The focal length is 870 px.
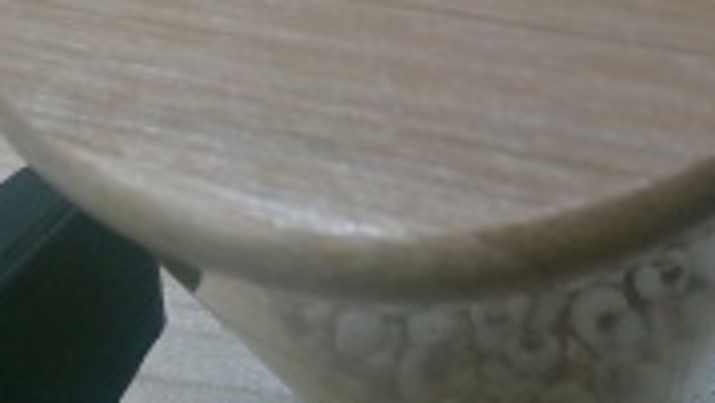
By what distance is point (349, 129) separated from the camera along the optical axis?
0.147 ft

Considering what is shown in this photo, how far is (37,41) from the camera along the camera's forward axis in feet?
0.17

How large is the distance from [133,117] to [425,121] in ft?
0.05

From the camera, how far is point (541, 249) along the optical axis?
0.04m

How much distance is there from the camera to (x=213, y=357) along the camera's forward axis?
0.13 m

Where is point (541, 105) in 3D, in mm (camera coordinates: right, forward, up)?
(9, 43, 5)

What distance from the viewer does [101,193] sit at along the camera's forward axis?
0.154 feet

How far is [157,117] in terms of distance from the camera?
48mm

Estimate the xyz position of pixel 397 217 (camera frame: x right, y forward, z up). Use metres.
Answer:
(0.002, 0.042, -0.001)

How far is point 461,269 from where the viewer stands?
0.04 meters

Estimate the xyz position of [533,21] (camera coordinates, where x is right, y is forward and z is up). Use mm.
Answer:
(10, 46, 10)

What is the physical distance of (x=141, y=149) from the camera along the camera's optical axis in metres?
0.05

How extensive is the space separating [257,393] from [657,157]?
0.10m

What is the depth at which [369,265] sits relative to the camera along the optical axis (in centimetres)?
4.2
